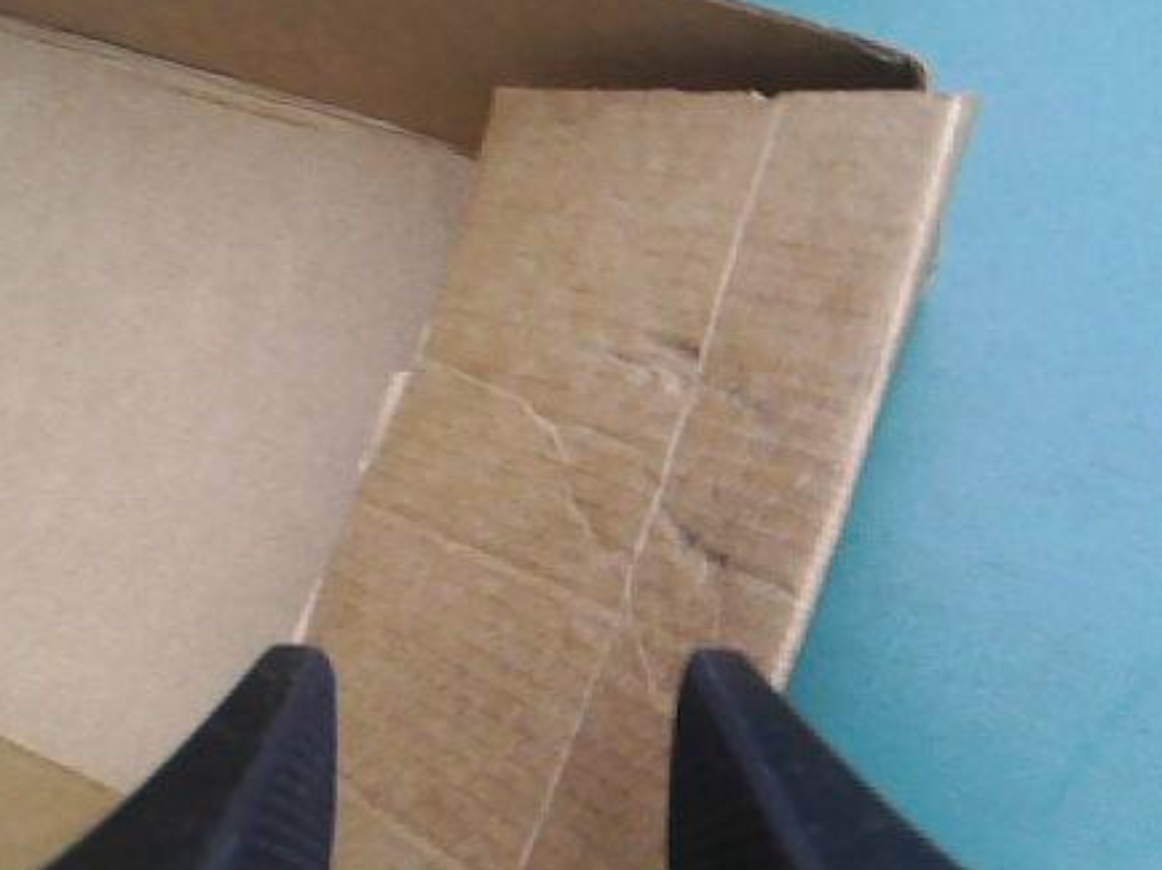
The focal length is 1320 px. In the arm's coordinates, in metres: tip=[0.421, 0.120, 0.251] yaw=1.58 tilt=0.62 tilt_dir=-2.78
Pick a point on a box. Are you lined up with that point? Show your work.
Box: pixel (207, 258)
Where the gripper would land if lowered straight down: (680, 713)
Gap right in the image ≈ -0.116 m
Gap up in the image ≈ 0.109 m
Image right, in the arm's axes = (cos(yaw), sin(yaw)) = (cos(1.58), sin(1.58)) = (-0.009, 1.000)
Image up, in the arm's axes = (-sin(yaw), cos(yaw)) = (-1.000, -0.009)
Move = gap right × image right + gap up × image up = -0.116 × (-0.009, 1.000) + 0.109 × (-1.000, -0.009) = (-0.108, -0.117) m
Target = tip + move = (0.421, 0.120) + (-0.108, -0.117) = (0.313, 0.003) m
Distance to move = √((-0.108)² + (-0.117)²) = 0.159 m
Lined up (within 0.02 m)? 0.159 ≥ 0.02, so no
